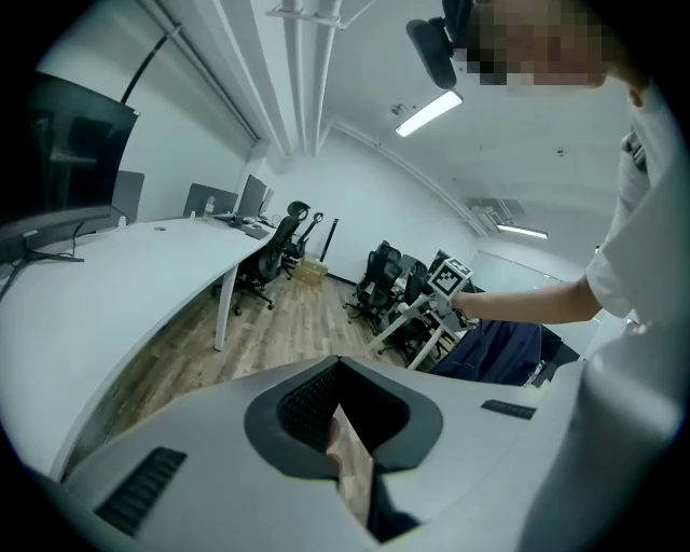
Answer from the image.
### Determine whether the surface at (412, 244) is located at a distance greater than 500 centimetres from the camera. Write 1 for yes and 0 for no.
0

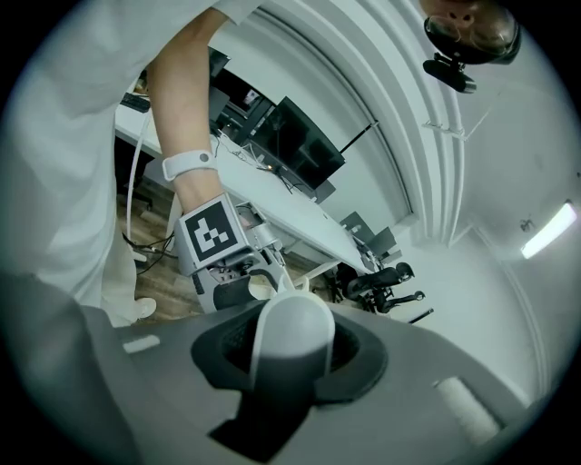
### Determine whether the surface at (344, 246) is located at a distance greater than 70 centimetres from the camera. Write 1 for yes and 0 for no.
1

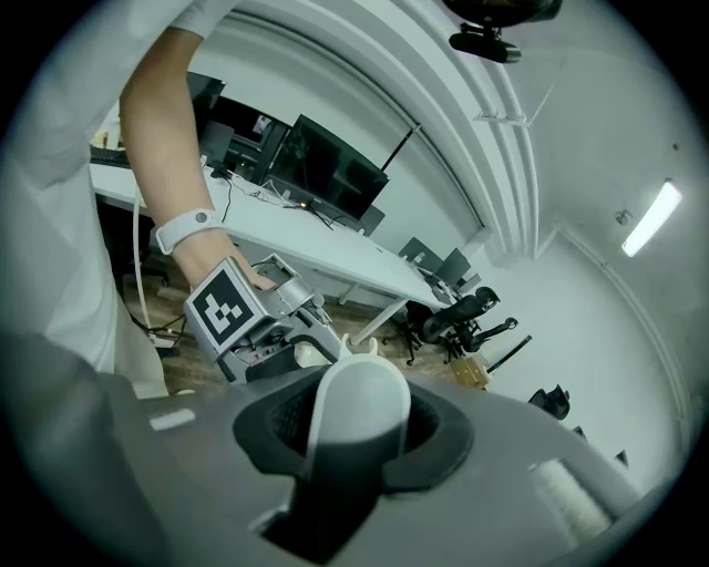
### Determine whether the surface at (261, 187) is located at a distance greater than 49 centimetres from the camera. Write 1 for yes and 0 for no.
1

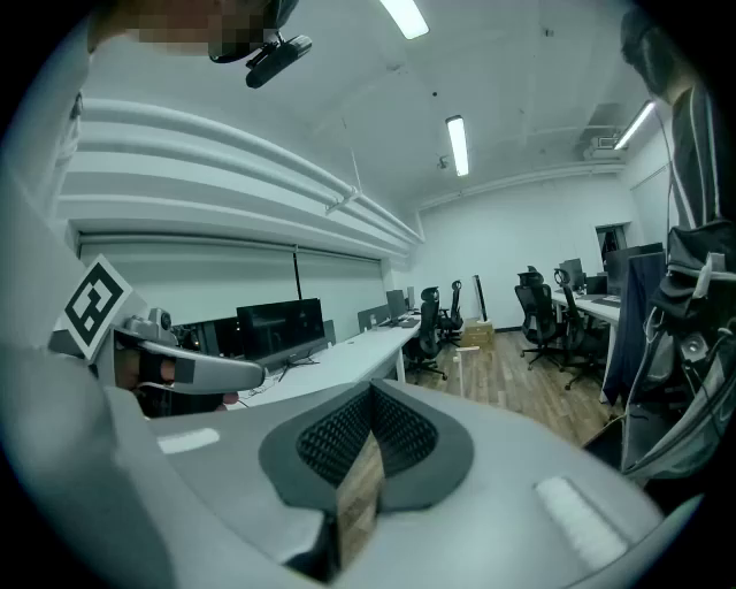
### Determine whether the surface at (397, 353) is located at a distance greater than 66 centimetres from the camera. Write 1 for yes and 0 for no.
1

